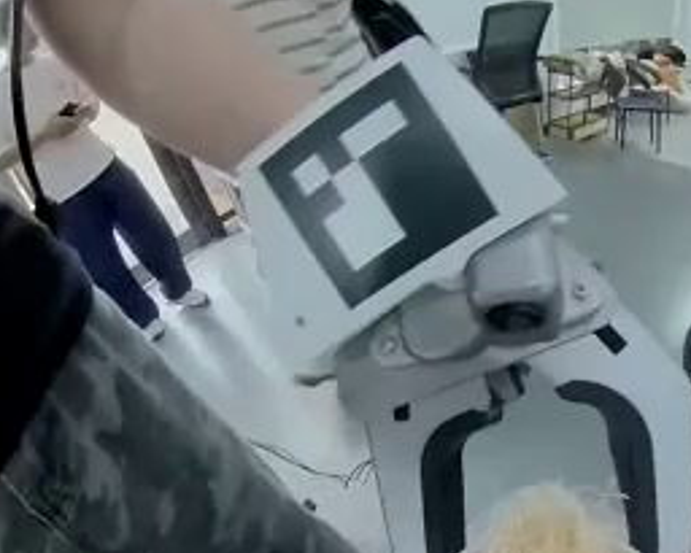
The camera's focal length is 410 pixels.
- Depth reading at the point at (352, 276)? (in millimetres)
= 116
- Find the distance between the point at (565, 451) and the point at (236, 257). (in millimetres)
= 2026
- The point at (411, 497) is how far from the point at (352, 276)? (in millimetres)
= 76
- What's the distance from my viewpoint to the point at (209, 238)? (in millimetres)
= 2783
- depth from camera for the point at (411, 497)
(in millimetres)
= 124
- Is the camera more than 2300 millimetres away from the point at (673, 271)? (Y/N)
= N
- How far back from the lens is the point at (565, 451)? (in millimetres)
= 849
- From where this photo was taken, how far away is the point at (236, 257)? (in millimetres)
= 2439
